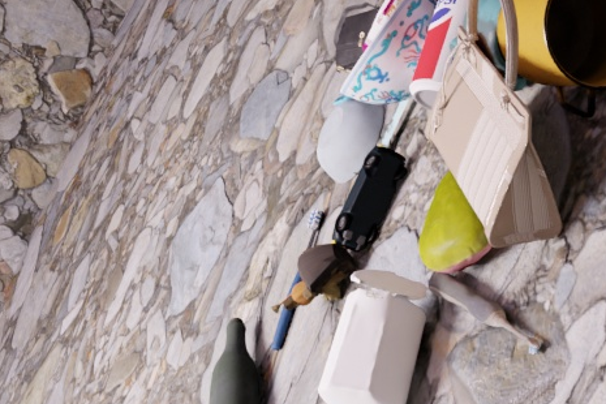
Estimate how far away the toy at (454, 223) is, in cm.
104.8
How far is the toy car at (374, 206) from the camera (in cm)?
124.6
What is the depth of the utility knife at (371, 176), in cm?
130.5
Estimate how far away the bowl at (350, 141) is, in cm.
139.4
